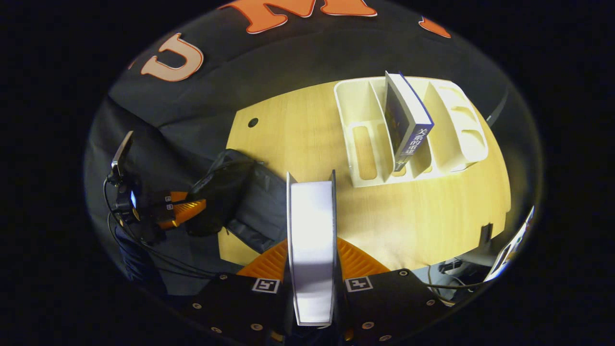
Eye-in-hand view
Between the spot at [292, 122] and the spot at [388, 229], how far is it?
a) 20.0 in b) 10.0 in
a)
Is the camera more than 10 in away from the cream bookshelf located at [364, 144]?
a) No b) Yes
b)
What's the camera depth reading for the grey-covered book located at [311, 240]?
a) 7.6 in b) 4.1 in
b)
